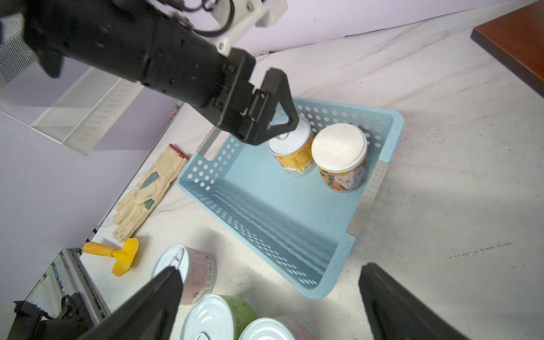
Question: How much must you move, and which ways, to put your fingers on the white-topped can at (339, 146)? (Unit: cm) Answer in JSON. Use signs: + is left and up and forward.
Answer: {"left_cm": -8.6, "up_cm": 0.2, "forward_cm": 16.1}

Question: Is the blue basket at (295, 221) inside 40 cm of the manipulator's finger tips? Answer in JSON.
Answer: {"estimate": true}

